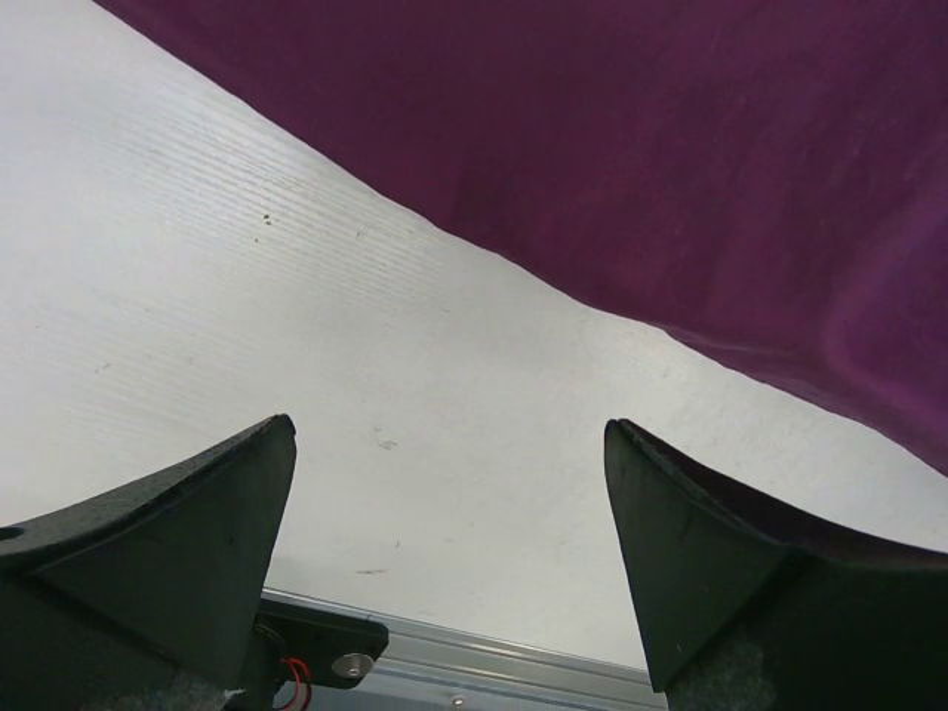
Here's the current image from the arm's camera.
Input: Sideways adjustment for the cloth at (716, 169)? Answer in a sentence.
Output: The arm's lateral step to align the jaws with the cloth at (716, 169) is 100 millimetres to the right.
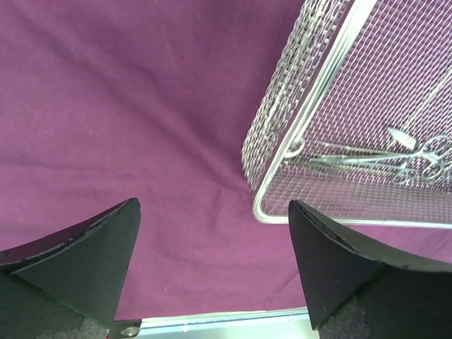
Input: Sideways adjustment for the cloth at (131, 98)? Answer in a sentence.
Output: The arm's lateral step to align the jaws with the cloth at (131, 98) is 66 millimetres to the left.
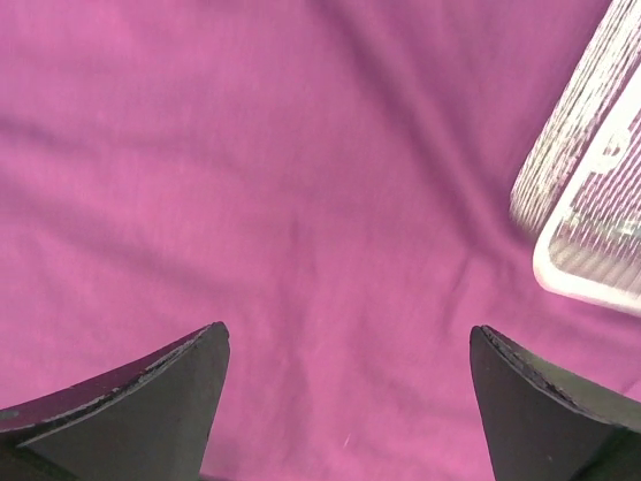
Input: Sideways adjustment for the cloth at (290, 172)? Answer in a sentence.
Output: The arm's lateral step to align the jaws with the cloth at (290, 172) is 42 millimetres to the left.
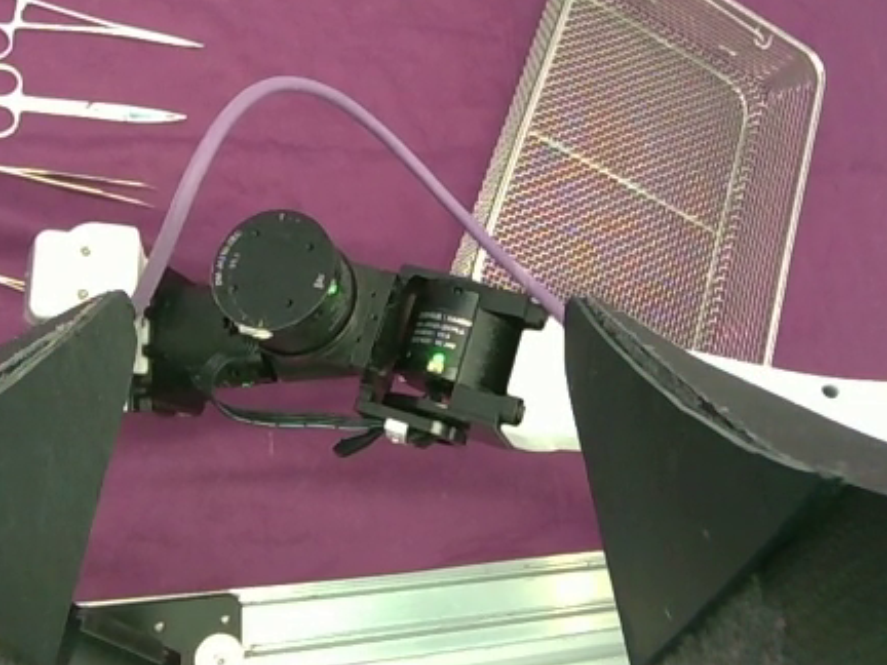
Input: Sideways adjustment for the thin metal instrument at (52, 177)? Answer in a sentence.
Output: The arm's lateral step to align the jaws with the thin metal instrument at (52, 177) is 214 millimetres to the left.
